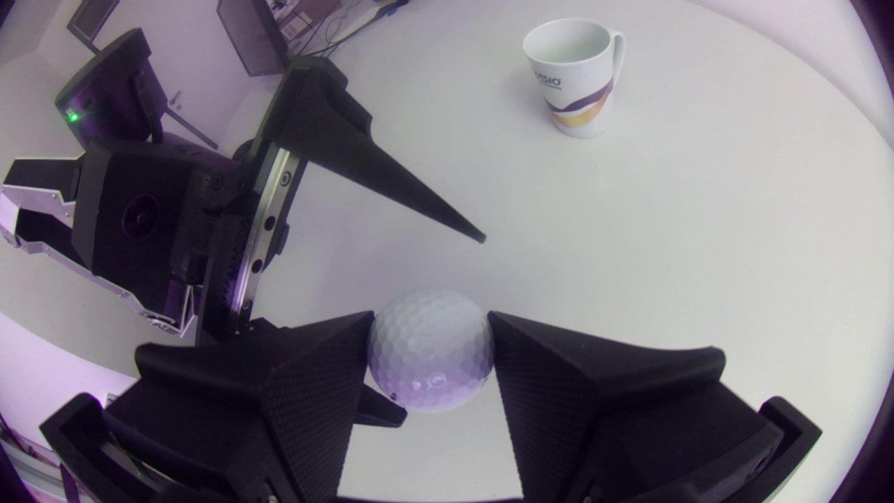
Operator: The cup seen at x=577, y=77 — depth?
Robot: 216mm.
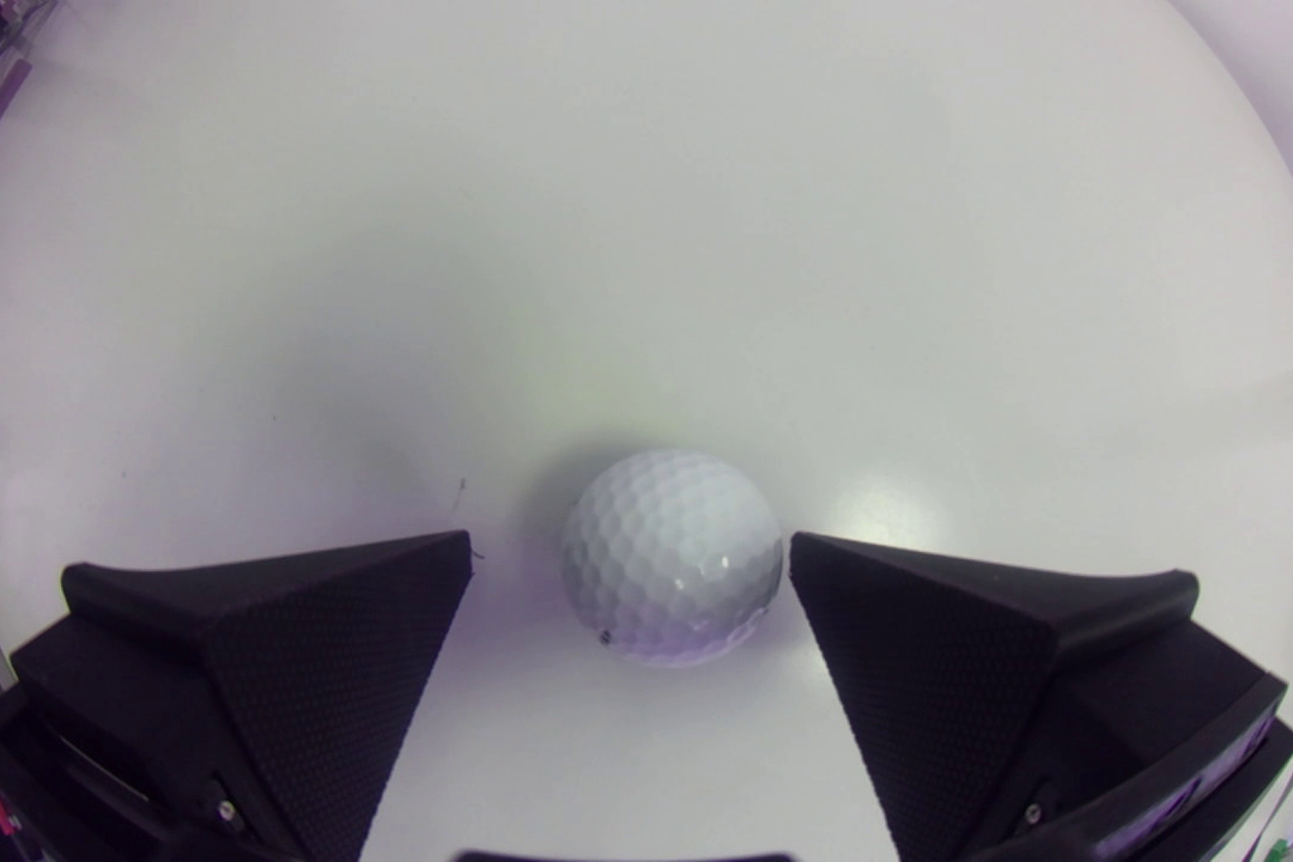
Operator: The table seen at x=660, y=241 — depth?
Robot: 140mm.
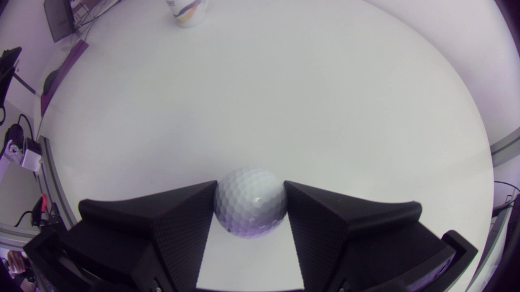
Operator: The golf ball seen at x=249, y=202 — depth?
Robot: 104mm.
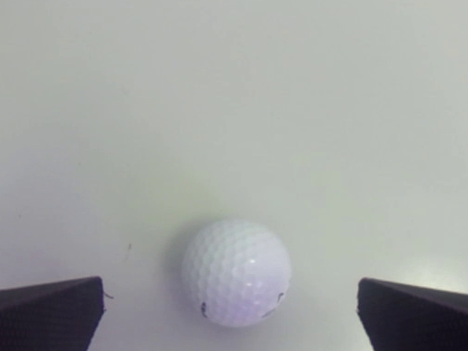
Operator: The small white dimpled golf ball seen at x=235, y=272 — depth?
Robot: 150mm.
